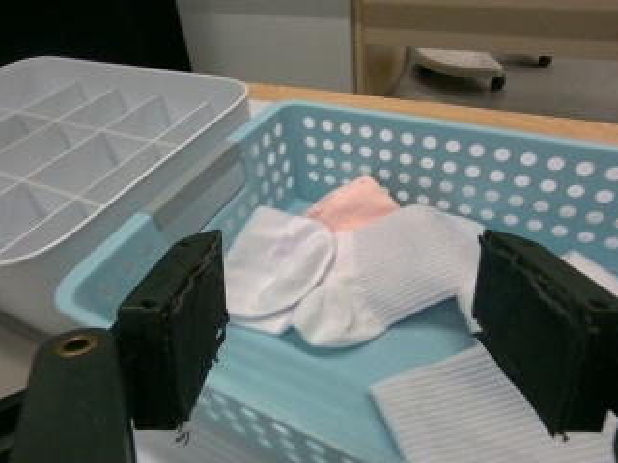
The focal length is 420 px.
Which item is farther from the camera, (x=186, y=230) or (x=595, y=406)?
(x=186, y=230)

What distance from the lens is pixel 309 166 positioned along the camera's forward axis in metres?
0.33

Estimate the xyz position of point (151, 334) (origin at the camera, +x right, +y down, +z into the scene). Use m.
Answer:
(-0.025, 0.017, 0.067)

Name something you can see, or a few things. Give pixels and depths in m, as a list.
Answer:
- white socks (360, 269): 0.264 m

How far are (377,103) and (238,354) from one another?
0.38 m

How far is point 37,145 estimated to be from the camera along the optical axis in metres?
0.38

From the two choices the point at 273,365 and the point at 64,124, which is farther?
the point at 64,124

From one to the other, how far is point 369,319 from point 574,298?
185mm

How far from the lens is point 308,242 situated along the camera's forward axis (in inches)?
11.08

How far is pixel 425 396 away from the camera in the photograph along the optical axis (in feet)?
0.68

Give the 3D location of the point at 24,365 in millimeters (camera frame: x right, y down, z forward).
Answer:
(-175, 83, 257)

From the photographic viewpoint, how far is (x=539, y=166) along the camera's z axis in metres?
0.25

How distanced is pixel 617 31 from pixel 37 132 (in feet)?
4.54

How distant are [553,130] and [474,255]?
0.894 ft

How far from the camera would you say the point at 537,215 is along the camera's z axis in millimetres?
266

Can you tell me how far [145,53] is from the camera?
4.915 feet

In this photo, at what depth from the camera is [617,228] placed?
0.808 ft

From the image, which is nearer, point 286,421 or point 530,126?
point 286,421
